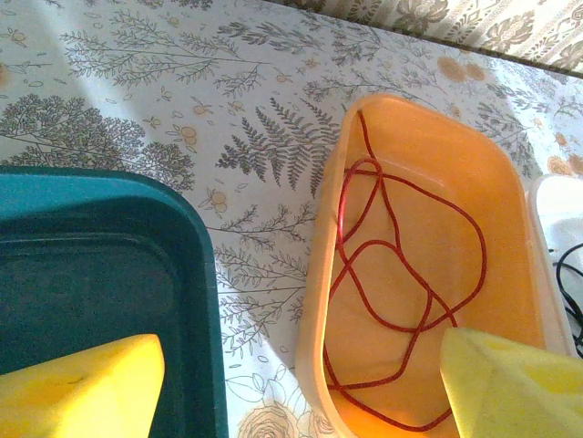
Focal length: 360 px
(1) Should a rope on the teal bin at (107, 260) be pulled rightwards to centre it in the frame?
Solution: yes
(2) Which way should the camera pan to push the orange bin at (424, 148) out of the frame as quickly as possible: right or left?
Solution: left
